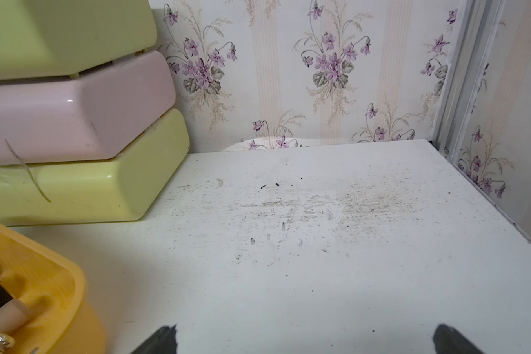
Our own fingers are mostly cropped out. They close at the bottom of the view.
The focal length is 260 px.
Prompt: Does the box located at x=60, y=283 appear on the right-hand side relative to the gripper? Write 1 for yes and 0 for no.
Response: 0

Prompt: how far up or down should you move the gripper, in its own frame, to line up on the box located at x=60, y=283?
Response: down 67 mm

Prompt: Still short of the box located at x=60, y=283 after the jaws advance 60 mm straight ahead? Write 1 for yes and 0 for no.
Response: 1

